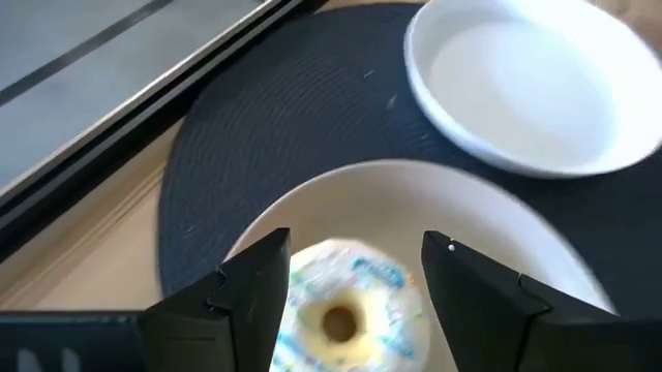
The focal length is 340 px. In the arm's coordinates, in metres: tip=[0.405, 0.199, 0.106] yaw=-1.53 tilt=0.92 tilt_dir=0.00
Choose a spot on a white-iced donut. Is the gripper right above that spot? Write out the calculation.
White-iced donut: at (341, 314)
Going straight down, the gripper lands at: (349, 295)
Offset right in the image ≈ -0.003 m
Offset up in the image ≈ -0.009 m
Image right, in the arm's axes = (cos(yaw), sin(yaw)) = (cos(-1.53), sin(-1.53)) = (0.041, -0.999)
Image up, in the arm's axes = (-sin(yaw), cos(yaw)) = (0.999, 0.041)
Move = offset right × image right + offset up × image up = -0.003 × (0.041, -0.999) + (-0.009) × (0.999, 0.041) = (-0.009, 0.003) m
New position = tip + move = (0.405, 0.199) + (-0.009, 0.003) = (0.396, 0.202) m
Length of the move = √((-0.009)² + 0.003²) = 0.009 m
Lined up (within 0.02 m)? 0.009 < 0.02, so yes
